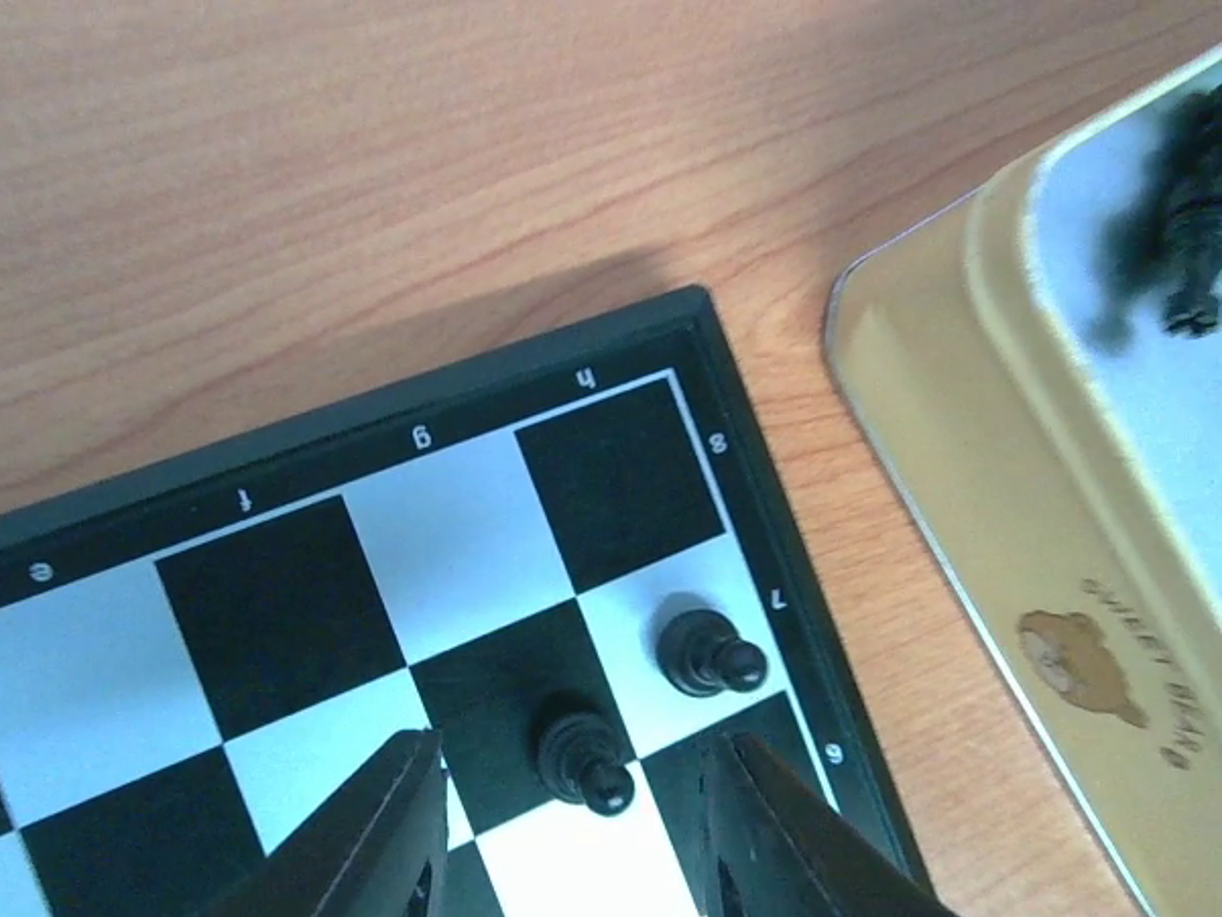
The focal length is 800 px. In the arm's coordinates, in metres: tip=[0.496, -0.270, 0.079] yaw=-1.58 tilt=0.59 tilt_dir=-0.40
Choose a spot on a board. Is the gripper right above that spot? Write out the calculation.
Board: at (171, 649)
Going straight down, the gripper lands at: (513, 719)
Offset right in the image ~ -0.055 m
Offset up in the image ~ 0.013 m
Image right, in the arm's axes = (cos(yaw), sin(yaw)) = (cos(-1.58), sin(-1.58)) = (-0.009, -1.000)
Image up, in the arm's axes = (-sin(yaw), cos(yaw)) = (1.000, -0.009)
Move = offset right * image right + offset up * image up = -0.055 * (-0.009, -1.000) + 0.013 * (1.000, -0.009) = (0.013, 0.055) m
Target = tip + move = (0.496, -0.270) + (0.013, 0.055) = (0.509, -0.215) m
Distance to move = sqrt(0.013**2 + 0.055**2) = 0.057 m
Lined up (within 0.02 m)? 0.057 >= 0.02, so no
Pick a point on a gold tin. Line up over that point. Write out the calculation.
Gold tin: at (1052, 458)
Going straight down, the gripper lands at: (513, 719)
Offset right in the image ~ 0.088 m
Offset up in the image ~ 0.044 m
Image right, in the arm's axes = (cos(yaw), sin(yaw)) = (cos(-1.58), sin(-1.58)) = (-0.009, -1.000)
Image up, in the arm's axes = (-sin(yaw), cos(yaw)) = (1.000, -0.009)
Move = offset right * image right + offset up * image up = 0.088 * (-0.009, -1.000) + 0.044 * (1.000, -0.009) = (0.043, -0.088) m
Target = tip + move = (0.496, -0.270) + (0.043, -0.088) = (0.539, -0.358) m
Distance to move = sqrt(0.043**2 + (-0.088)**2) = 0.098 m
Lined up to begin with (within 0.02 m)? 0.098 >= 0.02, so no
